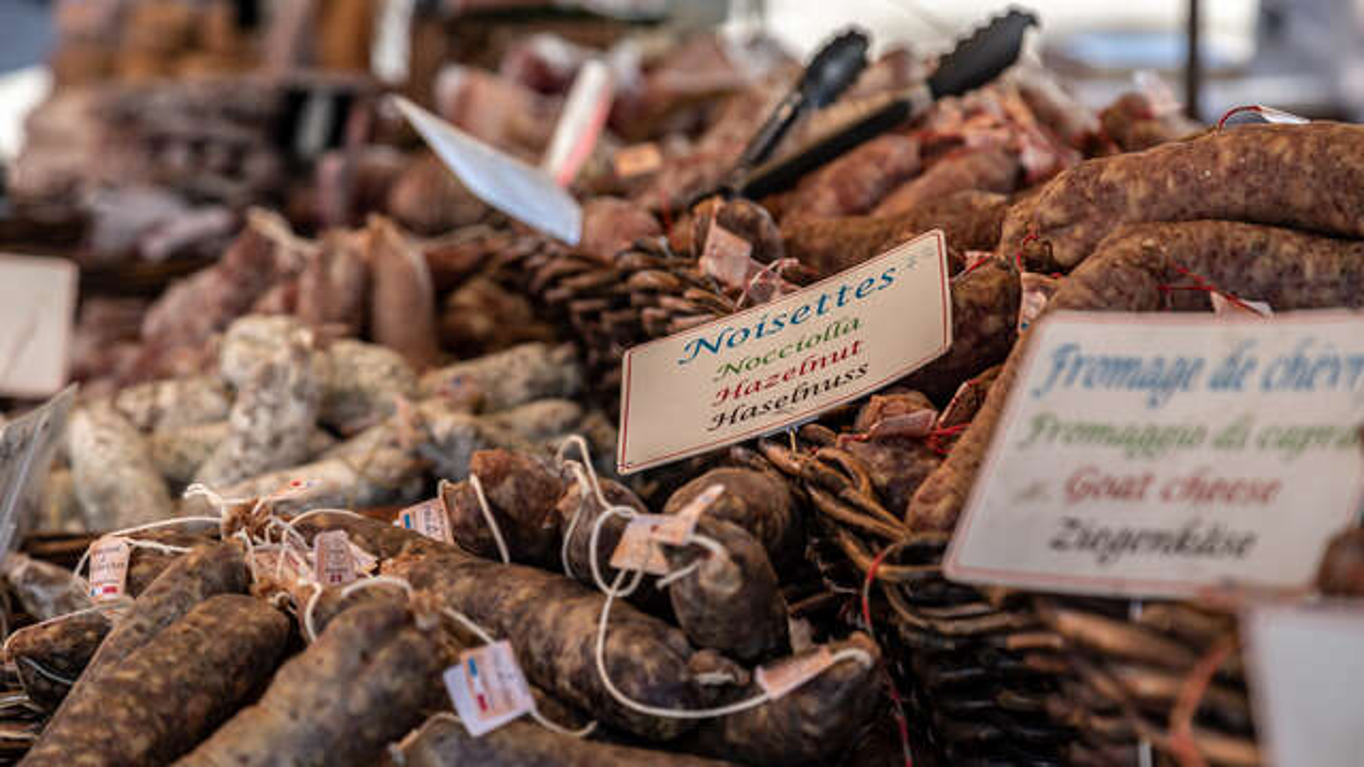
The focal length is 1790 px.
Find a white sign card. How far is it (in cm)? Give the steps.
Pixel: (787, 358)
Opposite edges: (621, 431), (945, 286)
Size in pixels = √((945 - 621)² + (431 - 286)²) = 355 px
Physical size ≈ 15.1 cm
Distance from the camera = focal length × physical size / size in pixels = 1790 × 15.1 / 355 = 76.1 cm
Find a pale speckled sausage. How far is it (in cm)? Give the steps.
Pixel: (512, 376)
Opposite edges: (420, 384), (580, 369)
Size in pixels = √((580 - 420)² + (384 - 369)²) = 161 px
Physical size ≈ 9.4 cm
Distance from the camera = focal length × physical size / size in pixels = 1790 × 9.4 / 161 = 104.5 cm
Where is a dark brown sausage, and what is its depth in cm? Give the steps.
Pixel: (567, 635)
Opposite edges: (406, 555), (700, 704)
Size in pixels = √((700 - 406)² + (704 - 555)²) = 330 px
Physical size ≈ 12.1 cm
Distance from the camera = focal length × physical size / size in pixels = 1790 × 12.1 / 330 = 65.6 cm
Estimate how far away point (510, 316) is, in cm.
116.3
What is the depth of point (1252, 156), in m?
0.722
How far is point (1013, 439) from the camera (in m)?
0.600
